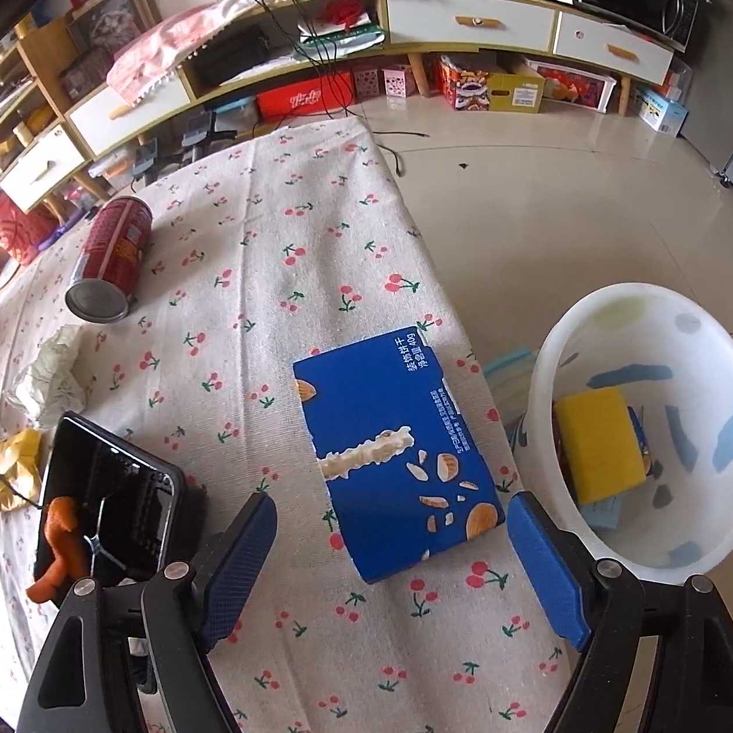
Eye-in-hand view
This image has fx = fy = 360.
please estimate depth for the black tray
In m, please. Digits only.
0.129
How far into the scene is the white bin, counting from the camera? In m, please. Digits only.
0.271
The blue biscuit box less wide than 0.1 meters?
Yep.
